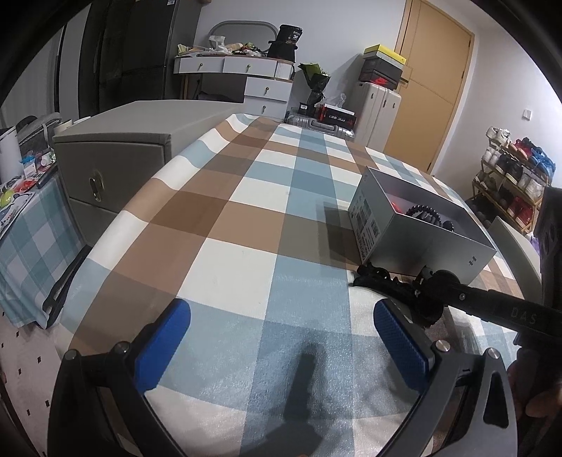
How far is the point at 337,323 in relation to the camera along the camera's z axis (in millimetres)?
146

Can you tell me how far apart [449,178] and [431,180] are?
6.253 ft

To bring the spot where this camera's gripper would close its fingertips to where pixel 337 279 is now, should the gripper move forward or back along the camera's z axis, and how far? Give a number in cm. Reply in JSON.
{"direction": "forward", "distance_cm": 4.7}

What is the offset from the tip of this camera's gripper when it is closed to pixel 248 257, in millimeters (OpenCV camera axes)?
(-27, -20, 46)

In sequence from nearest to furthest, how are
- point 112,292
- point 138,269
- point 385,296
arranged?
1. point 112,292
2. point 138,269
3. point 385,296

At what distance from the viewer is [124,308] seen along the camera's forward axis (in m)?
0.115

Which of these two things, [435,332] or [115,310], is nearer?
[115,310]

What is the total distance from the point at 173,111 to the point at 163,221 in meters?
0.326

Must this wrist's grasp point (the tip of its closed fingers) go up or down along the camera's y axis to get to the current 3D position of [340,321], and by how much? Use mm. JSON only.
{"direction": "down", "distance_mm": 25}

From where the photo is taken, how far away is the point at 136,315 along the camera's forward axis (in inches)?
4.54

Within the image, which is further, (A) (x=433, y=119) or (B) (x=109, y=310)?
(A) (x=433, y=119)

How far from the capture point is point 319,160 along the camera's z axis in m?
0.385

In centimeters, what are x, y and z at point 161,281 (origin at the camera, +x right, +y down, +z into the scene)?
(-8.9, 3.1, 14.0)

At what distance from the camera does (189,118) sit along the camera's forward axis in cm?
31.9

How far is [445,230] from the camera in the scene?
0.511ft

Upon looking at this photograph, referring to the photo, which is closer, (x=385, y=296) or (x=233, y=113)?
(x=385, y=296)

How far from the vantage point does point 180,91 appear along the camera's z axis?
1.433 meters

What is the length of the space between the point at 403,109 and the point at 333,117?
3.639 feet

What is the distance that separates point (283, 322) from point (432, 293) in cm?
12.6

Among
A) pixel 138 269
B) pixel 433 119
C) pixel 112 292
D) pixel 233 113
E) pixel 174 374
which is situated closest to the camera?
pixel 174 374

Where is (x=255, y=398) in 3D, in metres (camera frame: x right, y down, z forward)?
(-0.015, 0.090, 0.098)

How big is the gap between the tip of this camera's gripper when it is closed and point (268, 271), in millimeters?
42

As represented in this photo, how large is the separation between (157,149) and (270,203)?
19.1 cm

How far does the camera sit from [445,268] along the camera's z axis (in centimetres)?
18.7

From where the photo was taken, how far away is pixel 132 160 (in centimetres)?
27.0

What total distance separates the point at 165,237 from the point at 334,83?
2122mm

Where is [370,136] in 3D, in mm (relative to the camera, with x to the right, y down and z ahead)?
(692, -802, 1448)
